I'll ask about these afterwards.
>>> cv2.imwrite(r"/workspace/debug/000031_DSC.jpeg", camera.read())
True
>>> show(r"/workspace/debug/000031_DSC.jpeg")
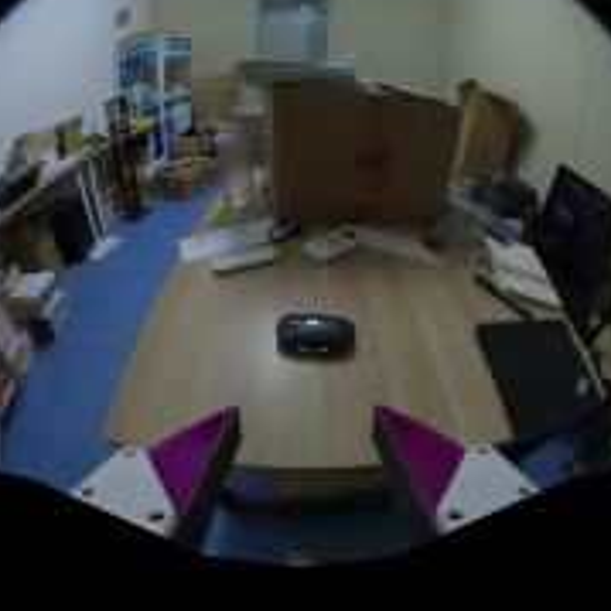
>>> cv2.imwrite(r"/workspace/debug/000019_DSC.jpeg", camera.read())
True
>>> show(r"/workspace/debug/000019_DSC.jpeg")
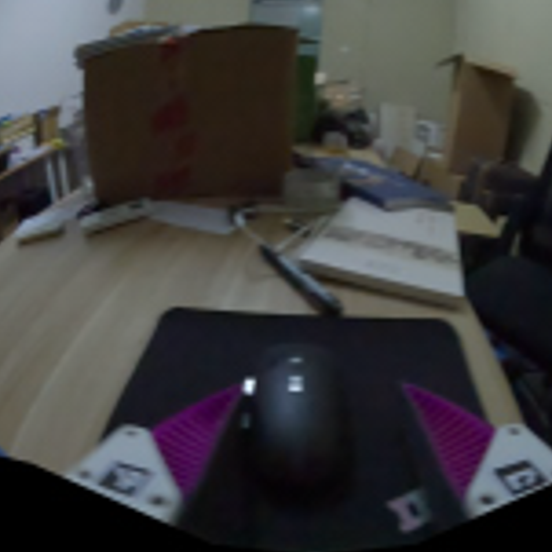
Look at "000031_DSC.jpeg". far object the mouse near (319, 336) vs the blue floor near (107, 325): blue floor
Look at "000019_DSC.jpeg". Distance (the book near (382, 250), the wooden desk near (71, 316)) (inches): 14
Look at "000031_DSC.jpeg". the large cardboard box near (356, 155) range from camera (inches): 21
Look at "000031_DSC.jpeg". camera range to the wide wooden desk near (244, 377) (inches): 14
